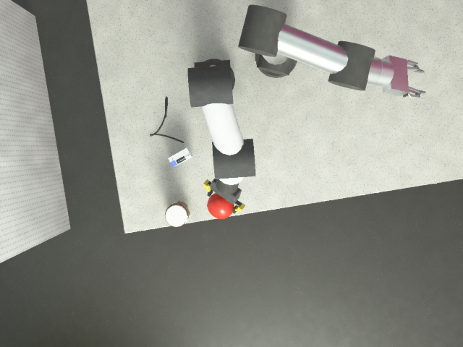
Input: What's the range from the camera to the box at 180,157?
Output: 2.92 meters
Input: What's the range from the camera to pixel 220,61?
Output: 2.86 meters
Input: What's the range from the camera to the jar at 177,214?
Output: 2.86 meters
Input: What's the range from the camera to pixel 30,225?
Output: 3.25 meters
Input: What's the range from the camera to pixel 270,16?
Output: 2.41 meters
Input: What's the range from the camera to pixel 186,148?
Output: 2.92 meters
